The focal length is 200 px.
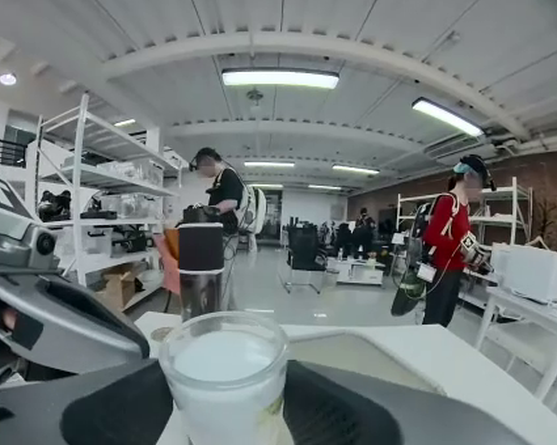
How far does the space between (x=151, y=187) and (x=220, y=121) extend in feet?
6.986

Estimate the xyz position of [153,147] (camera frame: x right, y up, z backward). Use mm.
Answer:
(-2023, 1382, -2941)

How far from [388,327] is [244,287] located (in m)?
2.748

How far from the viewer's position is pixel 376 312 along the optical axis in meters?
2.462

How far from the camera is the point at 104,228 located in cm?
131.4

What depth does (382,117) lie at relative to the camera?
3.273 meters

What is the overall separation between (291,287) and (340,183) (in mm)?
3474

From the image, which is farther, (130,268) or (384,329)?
(130,268)

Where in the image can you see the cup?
(222, 401)

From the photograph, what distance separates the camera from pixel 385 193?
5.714 metres

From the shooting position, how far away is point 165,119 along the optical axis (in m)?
3.213

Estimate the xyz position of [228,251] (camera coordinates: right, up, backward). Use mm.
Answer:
(-403, -236, -1571)

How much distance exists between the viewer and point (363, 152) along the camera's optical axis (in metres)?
4.824

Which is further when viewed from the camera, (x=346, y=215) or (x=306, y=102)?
(x=346, y=215)

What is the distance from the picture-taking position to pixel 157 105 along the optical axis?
8.950 ft

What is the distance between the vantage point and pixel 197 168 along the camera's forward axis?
1.567 metres

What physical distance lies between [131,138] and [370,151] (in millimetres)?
4761

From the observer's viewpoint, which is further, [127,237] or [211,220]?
[127,237]
